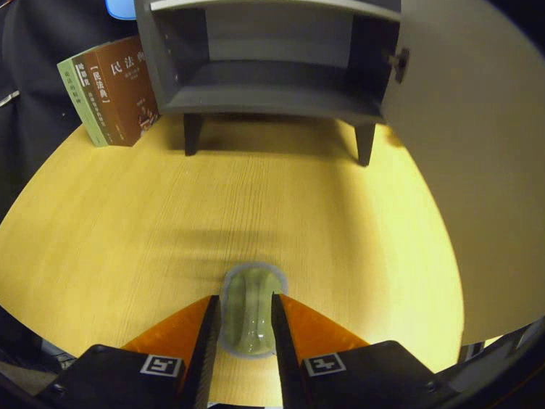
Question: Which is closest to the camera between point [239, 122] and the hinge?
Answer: The hinge

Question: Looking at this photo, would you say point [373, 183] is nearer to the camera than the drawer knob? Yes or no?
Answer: Not in frame

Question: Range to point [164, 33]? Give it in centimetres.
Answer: ~22.0 cm

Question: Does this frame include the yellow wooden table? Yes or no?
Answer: Yes

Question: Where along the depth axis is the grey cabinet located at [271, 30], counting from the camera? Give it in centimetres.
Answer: ~37.5 cm

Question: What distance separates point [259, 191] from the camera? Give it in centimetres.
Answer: ~34.7 cm

